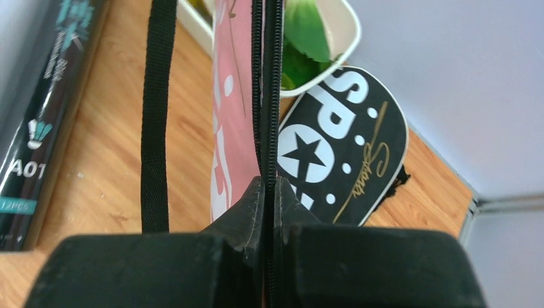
How far is the spot at pixel column 298, row 135 from me, looking through this camera? Round it.
Answer:
About 18 inches
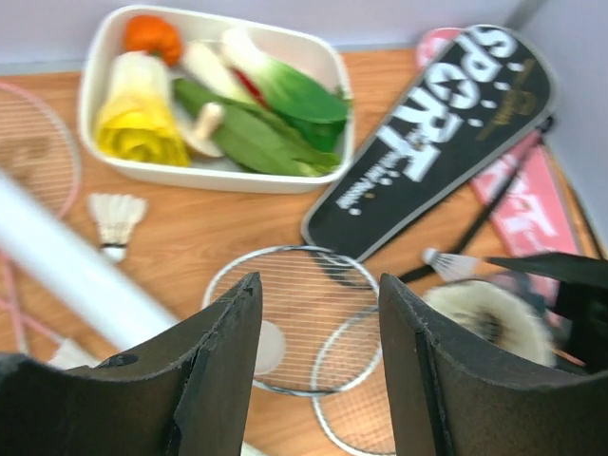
How far is the spot at pixel column 104, row 343 from me, looking through this camera? Round it.
Answer:
About 19 inches
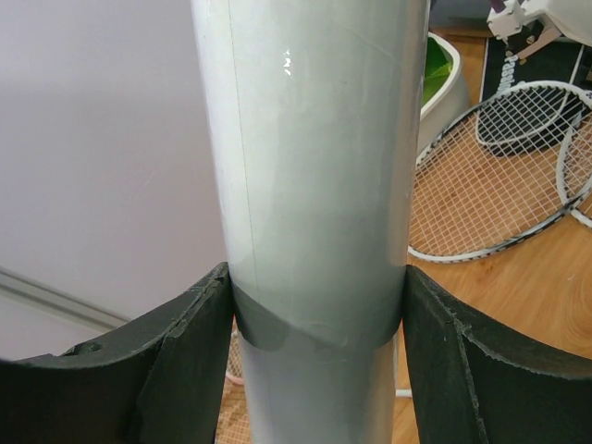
How far is the tube located at column 317, row 166 from me, looking through this camera? Round it.
Answer:
About 4 inches
